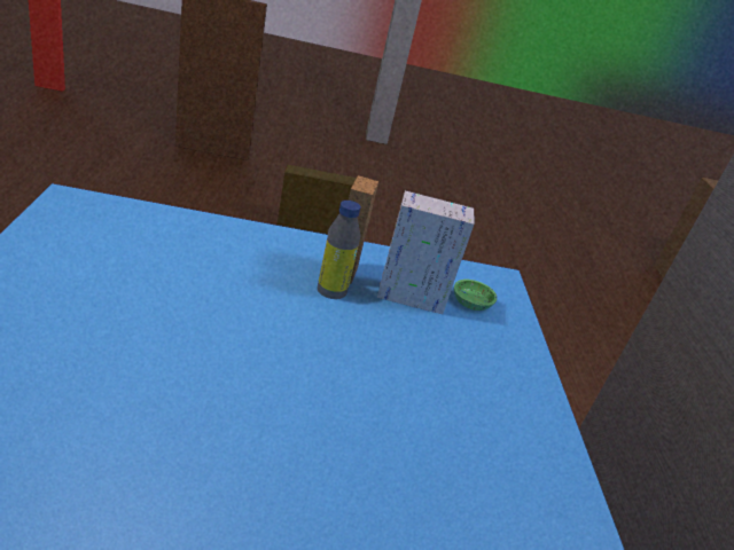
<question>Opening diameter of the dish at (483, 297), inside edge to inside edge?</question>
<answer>6.6 cm.</answer>
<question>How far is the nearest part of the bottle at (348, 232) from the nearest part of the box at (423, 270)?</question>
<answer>4.9 cm.</answer>
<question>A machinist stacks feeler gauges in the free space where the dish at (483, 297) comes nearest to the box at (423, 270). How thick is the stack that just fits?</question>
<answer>1.4 cm.</answer>
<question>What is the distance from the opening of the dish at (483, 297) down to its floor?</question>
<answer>1.4 cm.</answer>
